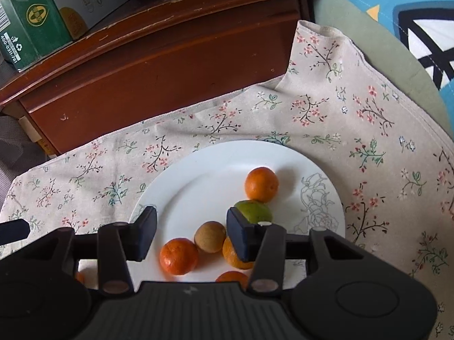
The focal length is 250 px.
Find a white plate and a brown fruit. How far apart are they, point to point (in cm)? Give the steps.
White plate: at (196, 192), depth ≈ 26.3 cm
Brown fruit: at (209, 238), depth ≈ 19.9 cm
Difference across the image ≈ 3.0 cm
Depth difference = 26.3 - 19.9 = 6.4 cm
Straight-line distance = √(difference across the image² + depth difference²) = √(3.0² + 6.4²) = 7.1 cm
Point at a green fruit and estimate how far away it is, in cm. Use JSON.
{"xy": [256, 212], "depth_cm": 20.1}
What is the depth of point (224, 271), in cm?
19.6
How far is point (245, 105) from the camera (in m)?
0.335
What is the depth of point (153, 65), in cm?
31.4
